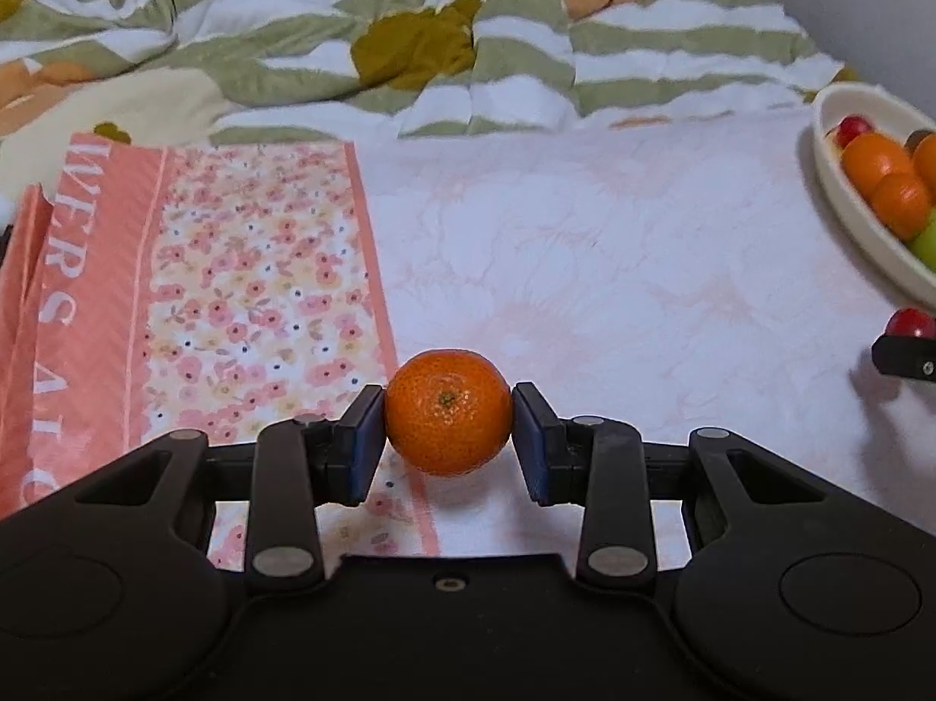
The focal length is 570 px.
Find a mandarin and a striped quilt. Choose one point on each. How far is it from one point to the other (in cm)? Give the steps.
Mandarin: pixel (447, 404), depth ≈ 13.8 cm
Striped quilt: pixel (278, 16), depth ≈ 66.7 cm
Offset across the image ≈ 42.9 cm
Depth offset = 66.7 - 13.8 = 52.9 cm
Distance = sqrt(offset across the image^2 + depth offset^2) = sqrt(42.9^2 + 52.9^2) = 68.1 cm
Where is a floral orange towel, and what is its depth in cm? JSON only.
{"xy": [181, 287], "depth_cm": 24.1}
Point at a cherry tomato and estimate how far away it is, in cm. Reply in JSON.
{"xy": [908, 321], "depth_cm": 19.8}
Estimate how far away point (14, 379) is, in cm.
19.0
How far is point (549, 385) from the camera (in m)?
0.225
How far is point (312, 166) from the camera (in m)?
0.312
